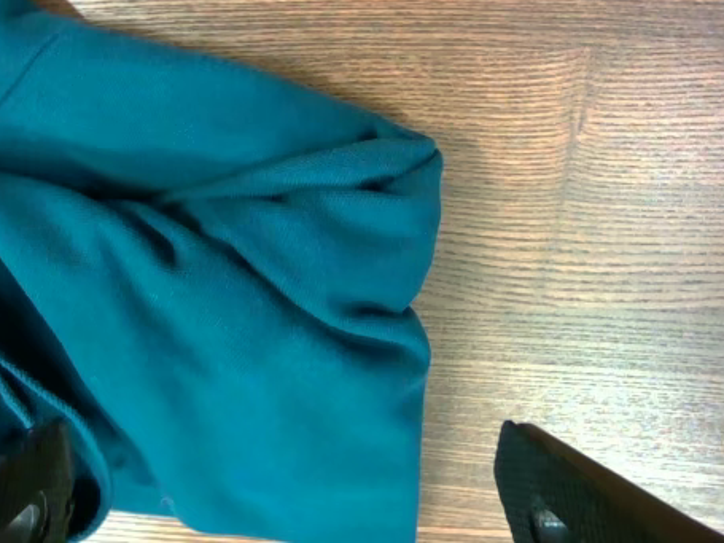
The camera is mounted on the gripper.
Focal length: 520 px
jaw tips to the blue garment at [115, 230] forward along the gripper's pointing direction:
10 cm
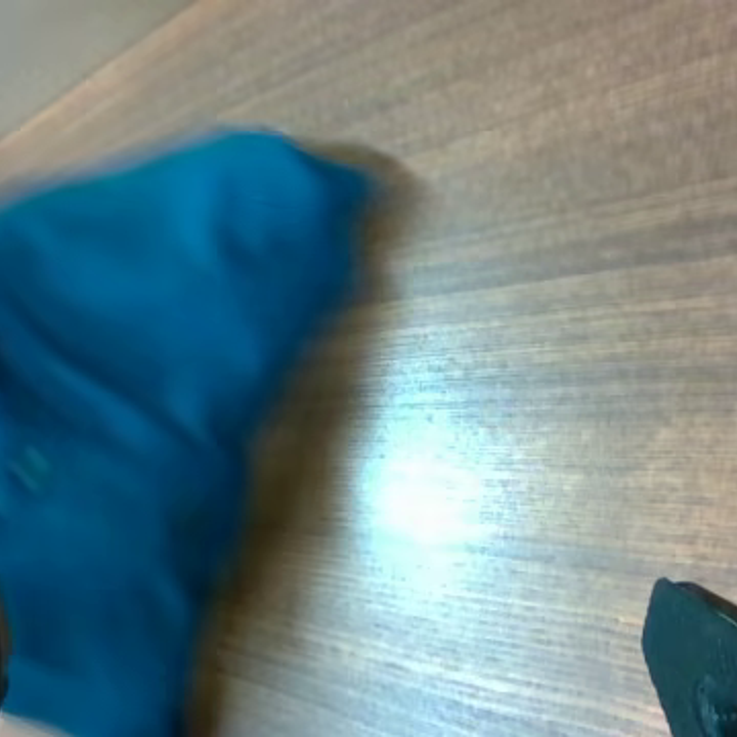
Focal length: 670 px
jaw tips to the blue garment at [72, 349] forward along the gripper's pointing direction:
18 cm
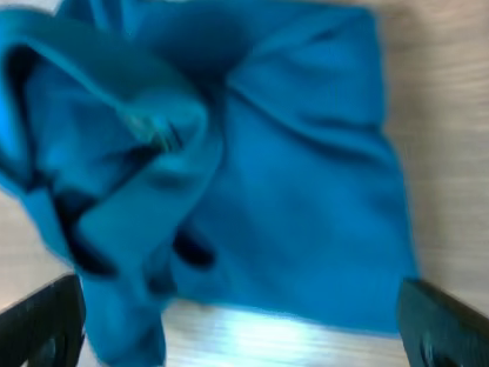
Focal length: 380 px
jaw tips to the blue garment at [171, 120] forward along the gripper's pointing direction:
11 cm
